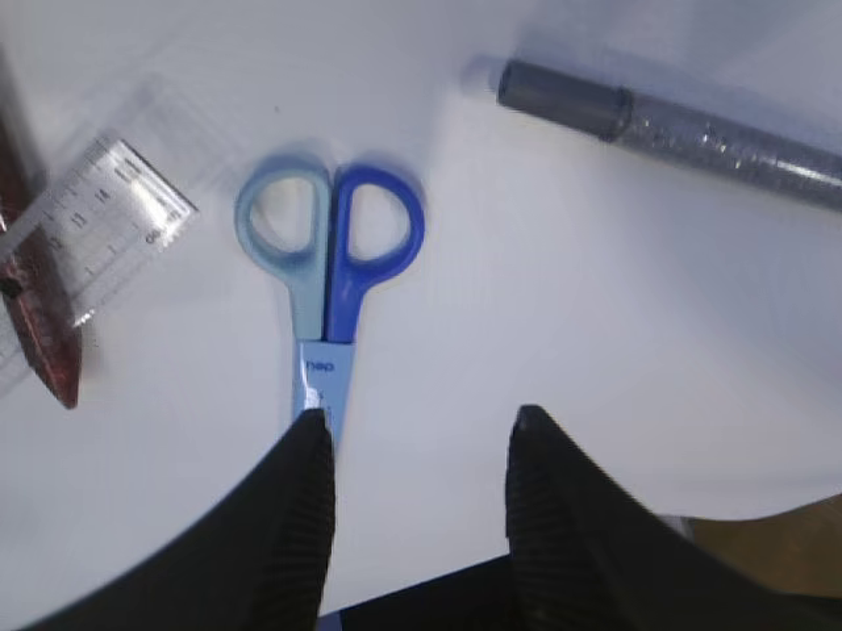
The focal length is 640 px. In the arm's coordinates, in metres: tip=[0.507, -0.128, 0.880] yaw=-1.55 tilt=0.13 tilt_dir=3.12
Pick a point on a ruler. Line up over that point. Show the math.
Ruler: at (109, 216)
Spot straight below the gripper: (413, 234)
Offset right in the picture ~ -0.080 m
Offset up in the picture ~ 0.011 m
Picture right, in the arm's axes = (cos(yaw), sin(yaw)) = (cos(-1.55), sin(-1.55)) = (0.021, -1.000)
Picture up, in the arm's axes = (-sin(yaw), cos(yaw)) = (1.000, 0.021)
Move = offset right * picture right + offset up * picture up = -0.080 * (0.021, -1.000) + 0.011 * (1.000, 0.021) = (0.009, 0.080) m
Target = tip + move = (0.507, -0.128) + (0.009, 0.080) = (0.516, -0.048) m
Length of the move = sqrt(0.009**2 + 0.080**2) = 0.081 m
Lined up to begin with (within 0.02 m)? 0.081 >= 0.02, so no
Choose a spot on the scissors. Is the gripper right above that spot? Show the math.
Scissors: at (329, 281)
Spot straight below the gripper: (413, 234)
Offset right in the picture ~ -0.025 m
Offset up in the picture ~ -0.014 m
Picture right, in the arm's axes = (cos(yaw), sin(yaw)) = (cos(-1.55), sin(-1.55)) = (0.021, -1.000)
Picture up, in the arm's axes = (-sin(yaw), cos(yaw)) = (1.000, 0.021)
Move = offset right * picture right + offset up * picture up = -0.025 * (0.021, -1.000) + (-0.014) * (1.000, 0.021) = (-0.015, 0.025) m
Target = tip + move = (0.507, -0.128) + (-0.015, 0.025) = (0.492, -0.103) m
Length of the move = sqrt((-0.015)**2 + 0.025**2) = 0.029 m
Lined up (within 0.02 m)? 0.029 >= 0.02, so no
